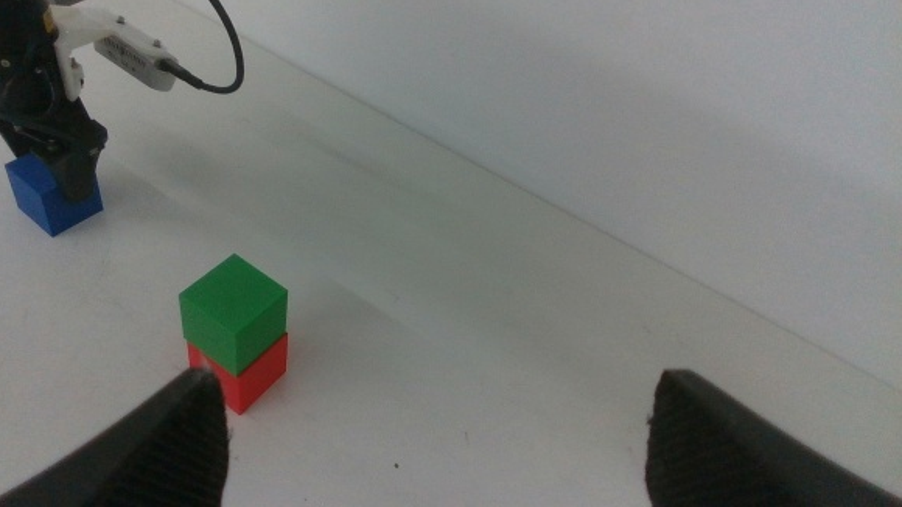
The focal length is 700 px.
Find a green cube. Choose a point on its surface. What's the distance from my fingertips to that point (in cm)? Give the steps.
Where the fingertips would meet: at (437, 420), depth ≈ 11.9 cm
Green cube: at (234, 304), depth ≈ 46.2 cm
Forward = object depth − fingertip depth = 46.2 − 11.9 = 34.3 cm
Right of the fingertips ≈ -11.2 cm
Down from the fingertips ≈ 1.6 cm
Distance = √(forward² + right² + down²) = √(34.3² + (-11.2)² + 1.6²) = 36.1 cm
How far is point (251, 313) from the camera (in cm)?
45.9
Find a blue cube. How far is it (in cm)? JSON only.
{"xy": [56, 213], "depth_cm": 58.4}
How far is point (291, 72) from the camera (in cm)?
82.9
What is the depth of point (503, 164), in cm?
75.1
